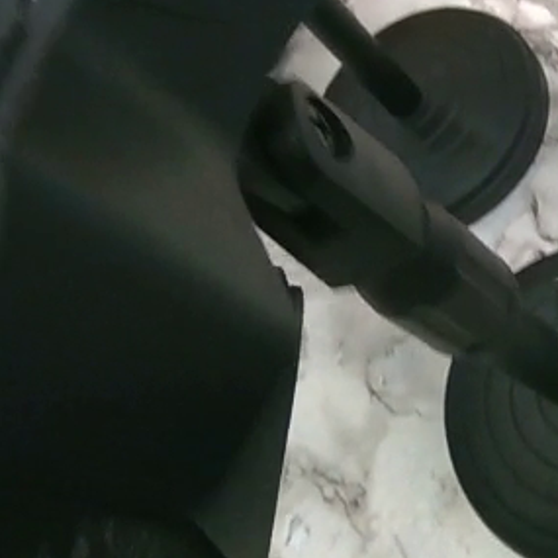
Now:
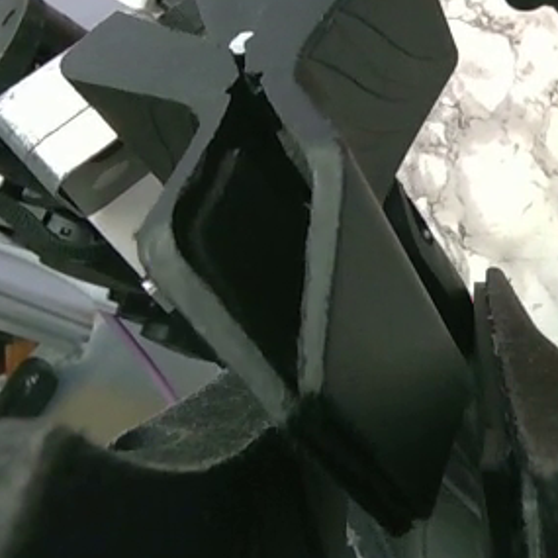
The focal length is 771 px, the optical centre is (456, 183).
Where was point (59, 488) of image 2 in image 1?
on the gripper
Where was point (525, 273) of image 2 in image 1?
hidden
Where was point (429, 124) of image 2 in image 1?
hidden
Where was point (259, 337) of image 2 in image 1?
on the gripper
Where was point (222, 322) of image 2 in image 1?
moved
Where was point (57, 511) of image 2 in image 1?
on the gripper
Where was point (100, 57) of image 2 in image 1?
out of view
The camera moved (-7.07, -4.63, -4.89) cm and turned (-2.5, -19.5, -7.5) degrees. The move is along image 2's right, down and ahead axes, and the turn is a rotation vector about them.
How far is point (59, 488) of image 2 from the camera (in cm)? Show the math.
In image 1: it moves with the camera, so can't triangulate
Depth by eye ≈ 3.5 cm
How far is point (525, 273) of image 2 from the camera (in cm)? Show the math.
In image 1: hidden, so can't triangulate
Depth by eye ≈ 47.5 cm
